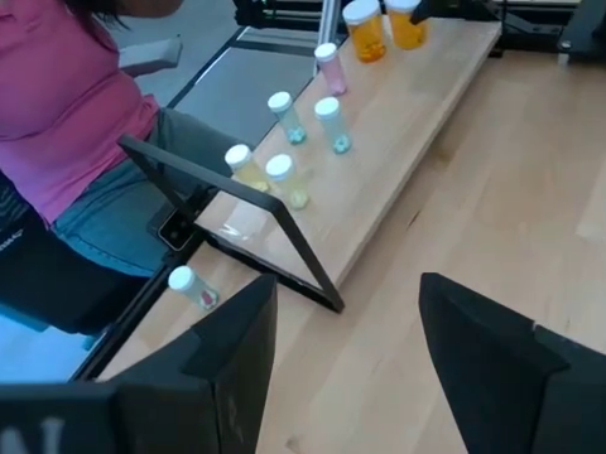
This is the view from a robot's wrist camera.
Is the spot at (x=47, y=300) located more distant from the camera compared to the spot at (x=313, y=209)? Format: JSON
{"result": true}
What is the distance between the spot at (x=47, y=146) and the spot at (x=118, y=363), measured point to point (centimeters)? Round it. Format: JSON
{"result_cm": 52}
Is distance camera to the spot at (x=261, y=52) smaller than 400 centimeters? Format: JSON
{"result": true}
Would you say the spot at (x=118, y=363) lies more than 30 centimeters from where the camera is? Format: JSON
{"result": true}
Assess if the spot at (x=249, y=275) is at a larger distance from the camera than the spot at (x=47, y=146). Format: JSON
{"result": false}
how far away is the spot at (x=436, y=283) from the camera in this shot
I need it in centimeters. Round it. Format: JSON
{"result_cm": 10}
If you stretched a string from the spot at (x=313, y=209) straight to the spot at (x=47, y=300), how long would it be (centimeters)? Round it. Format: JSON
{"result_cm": 73}
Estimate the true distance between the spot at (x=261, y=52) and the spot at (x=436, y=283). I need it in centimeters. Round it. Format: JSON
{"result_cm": 241}
